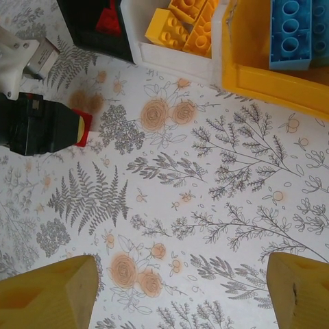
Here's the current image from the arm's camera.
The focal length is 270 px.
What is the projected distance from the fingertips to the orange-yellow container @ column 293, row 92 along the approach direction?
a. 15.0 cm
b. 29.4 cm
a.
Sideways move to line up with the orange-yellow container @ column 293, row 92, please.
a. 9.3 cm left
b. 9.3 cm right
b.
